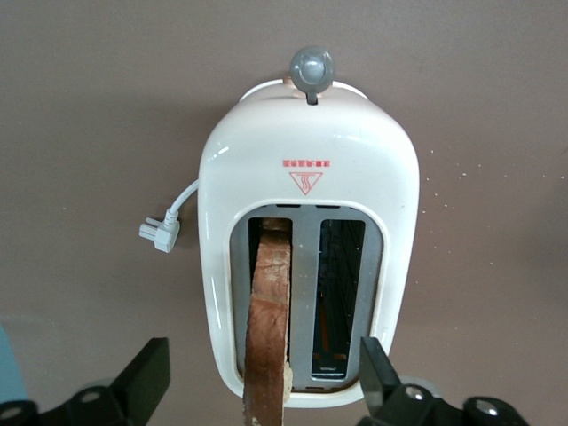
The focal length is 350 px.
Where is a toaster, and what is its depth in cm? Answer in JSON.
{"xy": [306, 177], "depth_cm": 18.0}
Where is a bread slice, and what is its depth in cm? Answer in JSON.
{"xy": [269, 311], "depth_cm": 16.3}
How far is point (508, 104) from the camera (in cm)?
31.7
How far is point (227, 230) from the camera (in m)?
0.193
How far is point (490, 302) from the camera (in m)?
0.413
